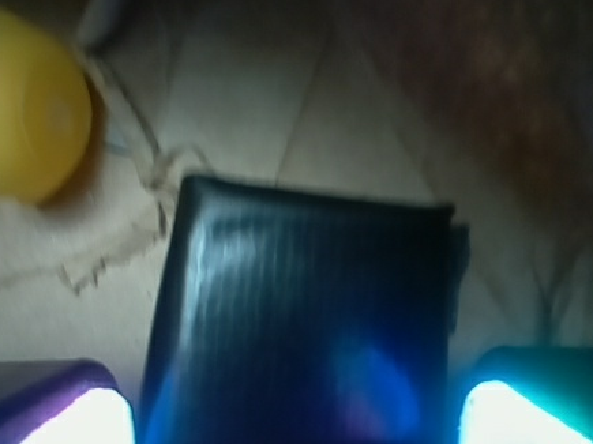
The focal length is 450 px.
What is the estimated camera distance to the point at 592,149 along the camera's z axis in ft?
0.34

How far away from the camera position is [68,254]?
94 mm

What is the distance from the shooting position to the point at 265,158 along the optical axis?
10.2cm

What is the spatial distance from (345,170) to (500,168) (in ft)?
0.12

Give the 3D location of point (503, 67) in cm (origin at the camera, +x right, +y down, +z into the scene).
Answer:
(4.9, -3.7, 10.6)

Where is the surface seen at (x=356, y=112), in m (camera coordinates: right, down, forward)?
(0.014, -0.025, 0.104)

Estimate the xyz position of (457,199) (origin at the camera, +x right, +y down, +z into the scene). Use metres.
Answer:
(0.037, -0.005, 0.104)

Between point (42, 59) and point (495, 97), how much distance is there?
0.320 feet

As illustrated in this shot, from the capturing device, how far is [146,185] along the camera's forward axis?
0.321 feet

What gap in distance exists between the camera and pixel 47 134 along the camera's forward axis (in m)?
0.08

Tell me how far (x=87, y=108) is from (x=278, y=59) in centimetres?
4.4

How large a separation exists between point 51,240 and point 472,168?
0.315 ft

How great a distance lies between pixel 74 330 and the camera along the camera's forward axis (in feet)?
0.30

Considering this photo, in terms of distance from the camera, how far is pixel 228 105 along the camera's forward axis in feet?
0.34

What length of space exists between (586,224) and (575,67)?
3.8 centimetres

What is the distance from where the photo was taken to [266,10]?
0.11 meters

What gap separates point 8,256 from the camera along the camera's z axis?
0.304ft

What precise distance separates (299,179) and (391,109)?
0.092 feet
